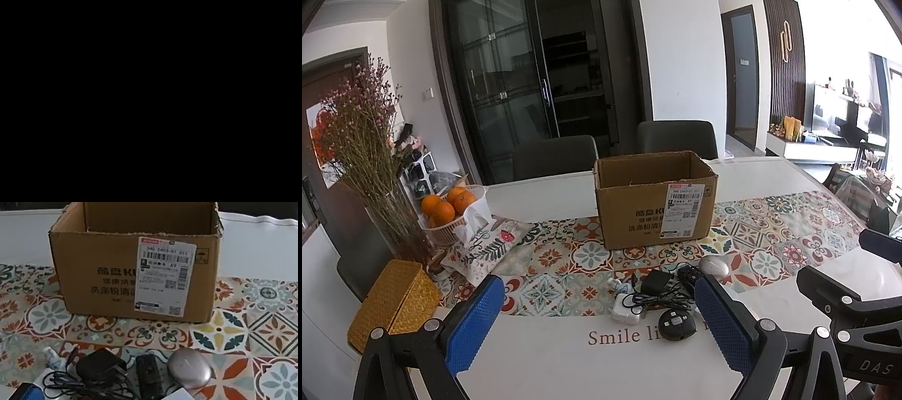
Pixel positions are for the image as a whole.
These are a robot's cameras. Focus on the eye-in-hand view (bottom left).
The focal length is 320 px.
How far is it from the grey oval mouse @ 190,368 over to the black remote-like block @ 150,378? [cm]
5.1
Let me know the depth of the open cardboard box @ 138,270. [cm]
43.2
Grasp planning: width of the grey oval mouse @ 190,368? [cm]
5.9
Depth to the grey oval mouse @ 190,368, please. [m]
0.384
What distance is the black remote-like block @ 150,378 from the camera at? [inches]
14.8
